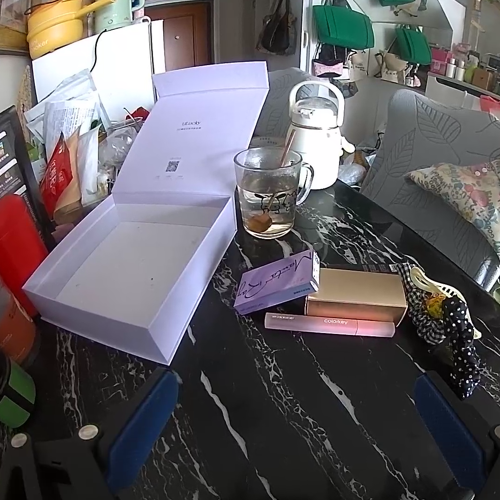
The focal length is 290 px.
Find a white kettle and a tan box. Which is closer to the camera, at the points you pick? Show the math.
White kettle: pixel (316, 116), depth ≈ 39.8 cm
Tan box: pixel (346, 295), depth ≈ 27.3 cm
Compare the depths: 27.3 < 39.8
Answer: tan box
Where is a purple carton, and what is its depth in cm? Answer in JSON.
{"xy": [290, 278], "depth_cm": 27.4}
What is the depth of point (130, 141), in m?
0.393
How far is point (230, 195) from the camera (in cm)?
36.1
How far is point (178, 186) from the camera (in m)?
0.370
